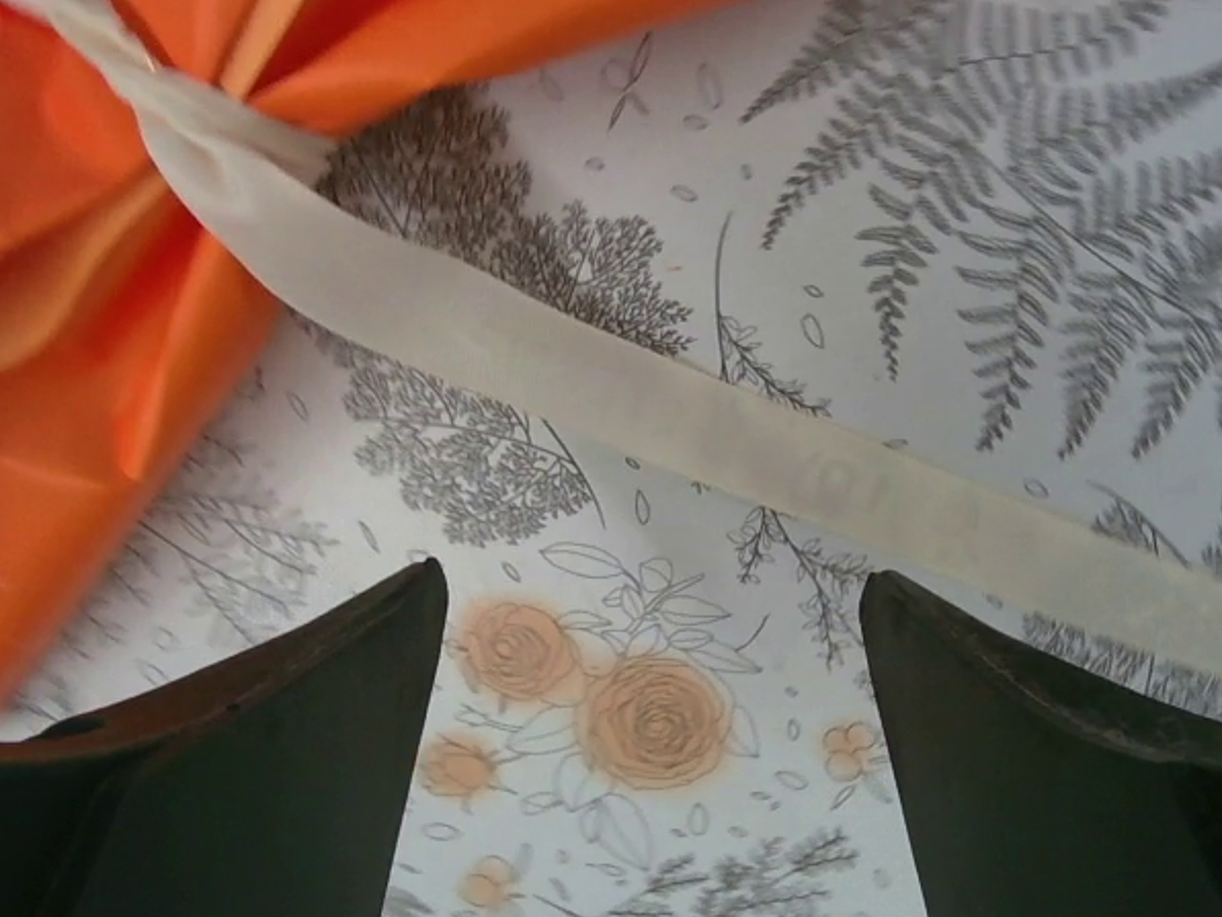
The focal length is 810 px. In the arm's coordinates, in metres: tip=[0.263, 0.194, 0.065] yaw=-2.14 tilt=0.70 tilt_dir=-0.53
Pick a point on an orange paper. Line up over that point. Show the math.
Orange paper: at (134, 321)
Where the gripper would land: (660, 521)
Gap right in the picture ≈ -0.096 m
Gap up in the picture ≈ 0.048 m
Picture right, in the arm's axes = (cos(yaw), sin(yaw)) = (cos(-2.14), sin(-2.14)) = (-0.539, -0.842)
Picture up, in the arm's axes = (-sin(yaw), cos(yaw)) = (0.842, -0.539)
Move = gap right × picture right + gap up × picture up = -0.096 × (-0.539, -0.842) + 0.048 × (0.842, -0.539) = (0.092, 0.055) m
New position = tip + move = (0.263, 0.194) + (0.092, 0.055) = (0.355, 0.249) m
Length of the move = √(0.092² + 0.055²) = 0.107 m
Already lined up (within 0.02 m)? 0.107 ≥ 0.02, so no
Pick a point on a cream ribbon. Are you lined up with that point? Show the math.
Cream ribbon: at (238, 167)
Where the gripper would land: (660, 521)
Gap right in the picture ≈ -0.069 m
Gap up in the picture ≈ 0.073 m
Picture right, in the arm's axes = (cos(yaw), sin(yaw)) = (cos(-2.14), sin(-2.14)) = (-0.539, -0.842)
Picture up, in the arm's axes = (-sin(yaw), cos(yaw)) = (0.842, -0.539)
Move = gap right × picture right + gap up × picture up = -0.069 × (-0.539, -0.842) + 0.073 × (0.842, -0.539) = (0.099, 0.019) m
New position = tip + move = (0.263, 0.194) + (0.099, 0.019) = (0.362, 0.213) m
Length of the move = √(0.099² + 0.019²) = 0.101 m
Lined up (within 0.02 m)? 0.101 ≥ 0.02, so no
